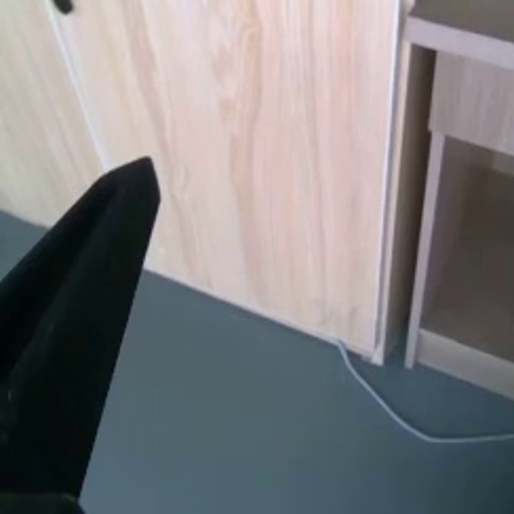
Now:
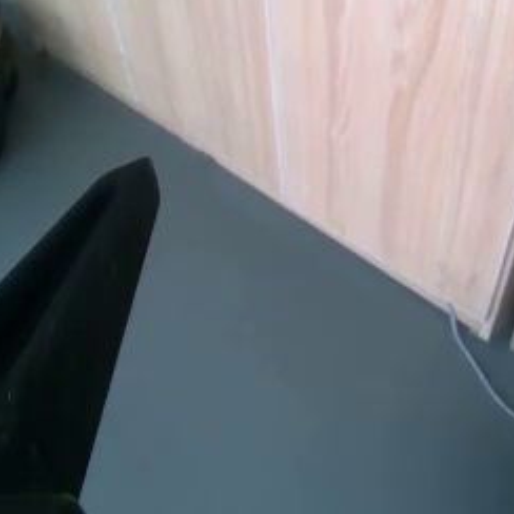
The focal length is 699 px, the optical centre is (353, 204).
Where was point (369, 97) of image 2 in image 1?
[205, 150]
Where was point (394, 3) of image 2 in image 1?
[208, 51]
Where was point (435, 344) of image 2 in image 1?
[329, 381]
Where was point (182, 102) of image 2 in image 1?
[3, 179]
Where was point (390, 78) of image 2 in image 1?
[222, 128]
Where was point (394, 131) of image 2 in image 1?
[240, 180]
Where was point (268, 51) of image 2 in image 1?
[85, 116]
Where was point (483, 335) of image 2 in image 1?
[376, 361]
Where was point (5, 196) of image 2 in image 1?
out of view
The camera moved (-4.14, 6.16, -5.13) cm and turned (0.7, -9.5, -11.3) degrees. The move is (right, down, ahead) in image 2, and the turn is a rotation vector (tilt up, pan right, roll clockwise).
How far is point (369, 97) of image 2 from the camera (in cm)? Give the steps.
Same point in image 1: (205, 150)
Lens distortion: small
Without the rotation = (205, 150) rotated by (-0.7, 9.5, 11.3) degrees = (335, 143)
Parallax in y = 143 - 97 = 46 px
Pixels from centre = 143 - 204 = -61 px
Depth = (focal length × move down - pixels from centre × move ahead) / parallax = (699 × 6.16 - (-61) × (-5.13)) / 46 = (4305.84 - 312.93) / 46 = 3992.91 / 46 = 86.8 cm
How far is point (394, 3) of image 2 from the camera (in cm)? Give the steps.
Same point in image 1: (208, 51)
Lens distortion: small
Without the rotation = (208, 51) rotated by (-0.7, 9.5, 11.3) degrees = (356, 49)
Parallax in y = 49 - 3 = 46 px
Pixels from centre = 49 - 204 = -155 px
Depth = (focal length × move down - pixels from centre × move ahead) / parallax = (699 × 6.16 - (-155) × (-5.13)) / 46 = (4305.84 - 795.15) / 46 = 3510.69 / 46 = 76.3 cm
